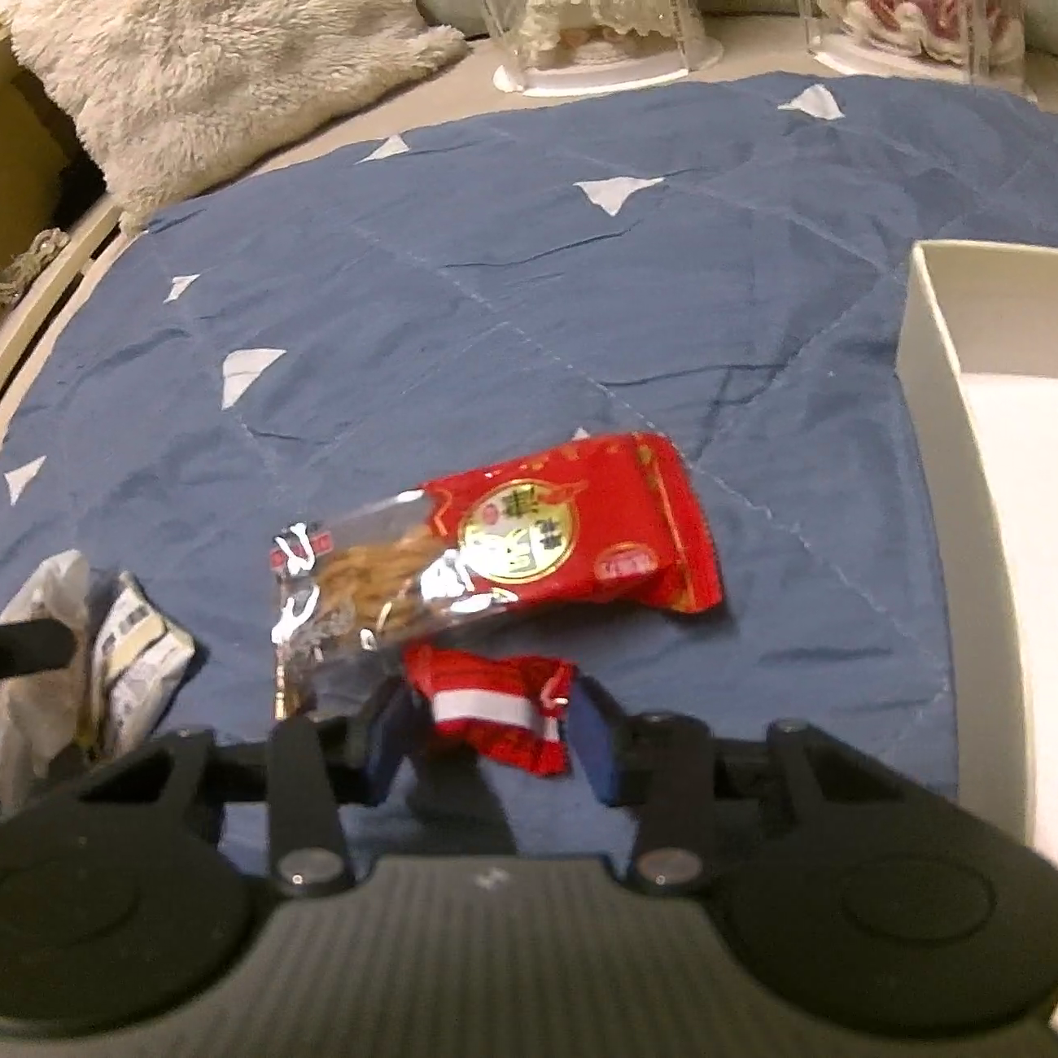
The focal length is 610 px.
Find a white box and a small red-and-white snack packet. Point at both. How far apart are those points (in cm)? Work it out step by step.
White box: pixel (981, 456), depth: about 9.2 cm
Small red-and-white snack packet: pixel (492, 717), depth: about 12.6 cm
Gap in the image plane: about 11.3 cm
Depth gap = 12.6 - 9.2 = 3.4 cm
Distance = sqrt(gap in the image plane^2 + depth gap^2) = sqrt(11.3^2 + 3.4^2) = 11.8 cm
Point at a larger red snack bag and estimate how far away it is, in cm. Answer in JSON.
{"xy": [492, 554], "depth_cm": 15.3}
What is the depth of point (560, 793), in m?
0.145
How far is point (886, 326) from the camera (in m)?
0.161
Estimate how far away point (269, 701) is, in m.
0.179
